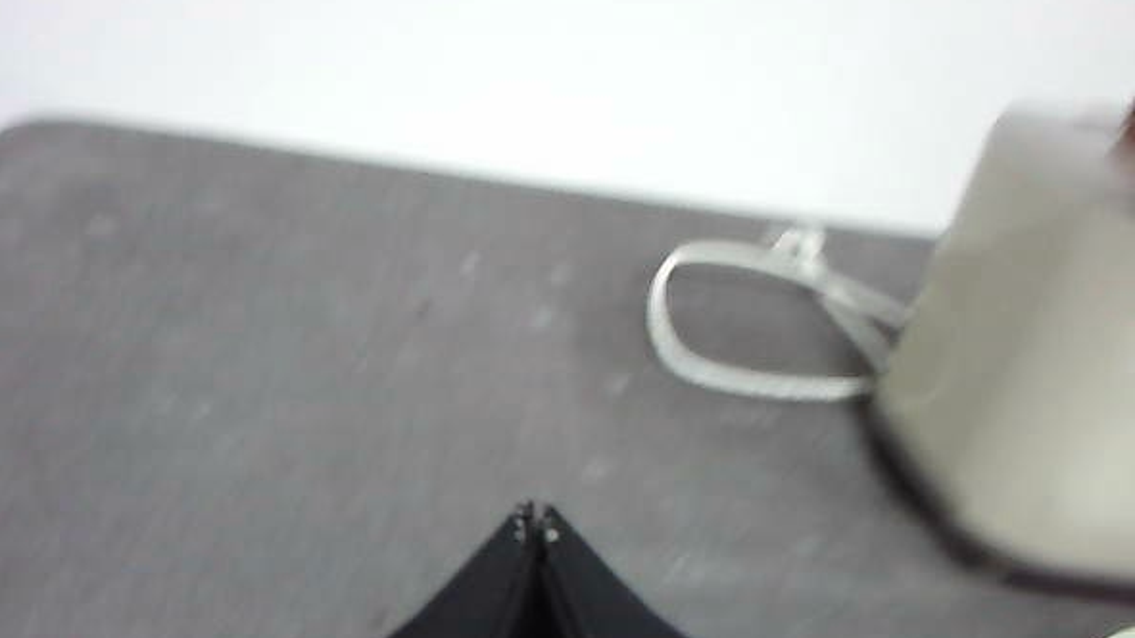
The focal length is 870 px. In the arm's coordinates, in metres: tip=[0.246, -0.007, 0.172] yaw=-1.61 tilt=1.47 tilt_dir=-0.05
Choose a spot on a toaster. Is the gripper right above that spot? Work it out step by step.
Toaster: pixel (1020, 360)
Spot straight below the gripper: below the image
Error right in the image ≈ 0.216 m
Error up in the image ≈ 0.227 m
Image right, in the arm's axes = (cos(yaw), sin(yaw)) = (cos(-1.61), sin(-1.61)) = (-0.039, -0.999)
Image up, in the arm's axes = (-sin(yaw), cos(yaw)) = (0.999, -0.039)
Move = error right × image right + error up × image up = 0.216 × (-0.039, -0.999) + 0.227 × (0.999, -0.039) = (0.218, -0.225) m
Goal = tip + move = (0.246, -0.007) + (0.218, -0.225) = (0.464, -0.232) m
Length of the move = √(0.218² + (-0.225)²) = 0.313 m
Lined up (within 0.02 m)? 0.313 ≥ 0.02, so no
